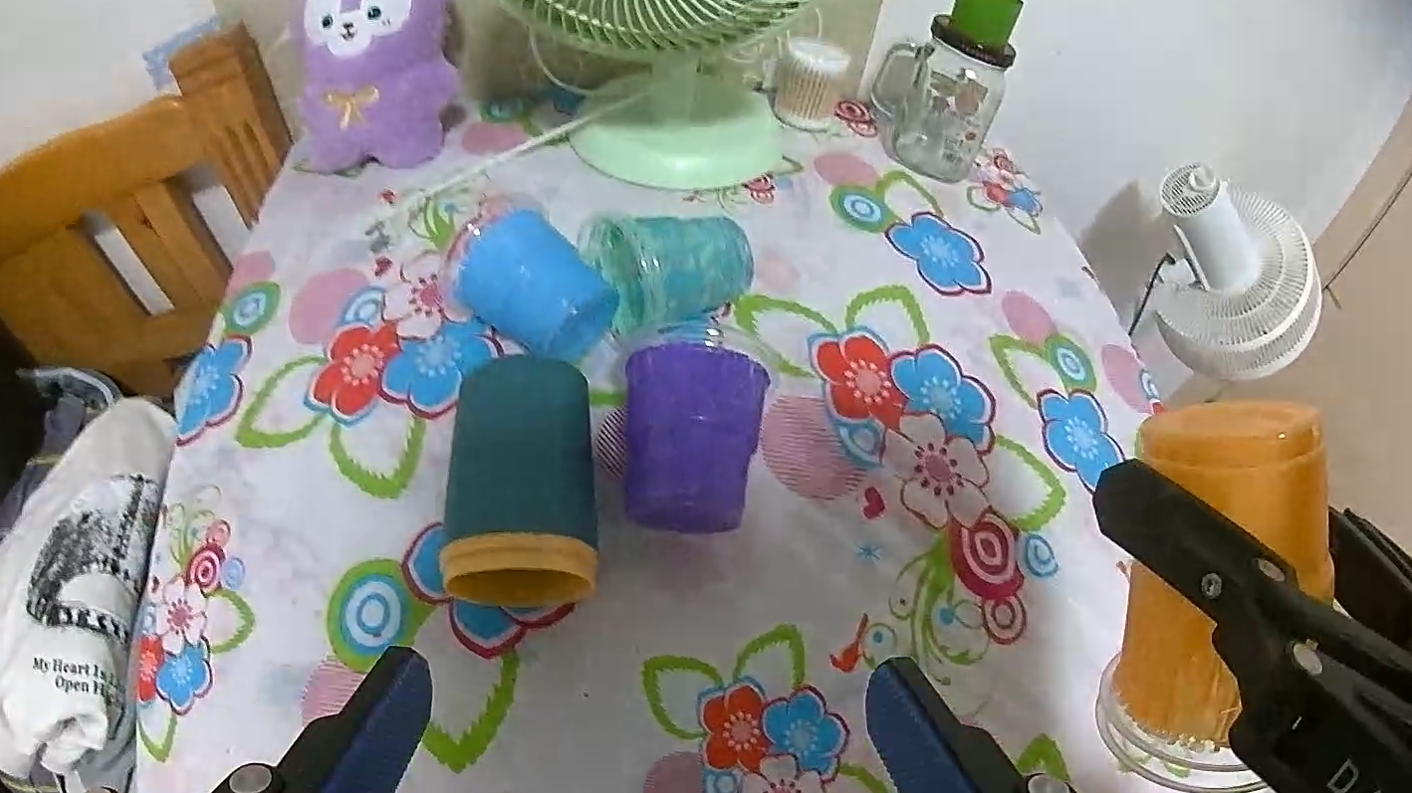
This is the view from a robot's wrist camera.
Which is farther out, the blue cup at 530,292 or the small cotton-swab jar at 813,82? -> the small cotton-swab jar
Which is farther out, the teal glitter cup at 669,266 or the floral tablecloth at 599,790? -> the teal glitter cup
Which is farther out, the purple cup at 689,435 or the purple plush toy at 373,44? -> the purple plush toy
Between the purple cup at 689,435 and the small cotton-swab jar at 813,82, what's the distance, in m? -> 0.377 m
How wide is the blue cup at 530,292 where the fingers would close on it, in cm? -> 6.1 cm
